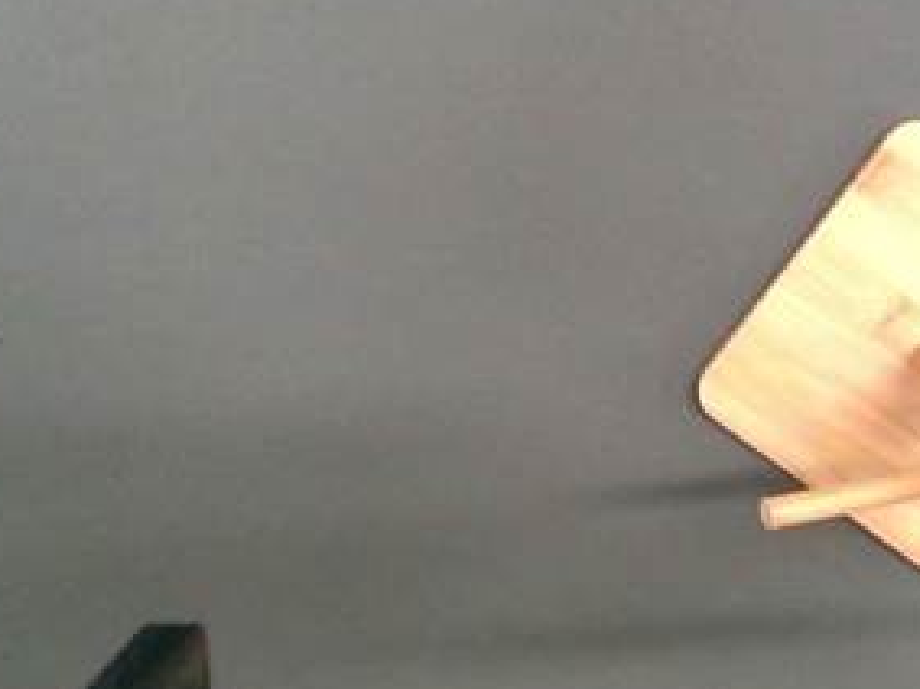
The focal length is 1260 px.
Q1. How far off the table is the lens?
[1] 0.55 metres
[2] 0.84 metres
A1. 1

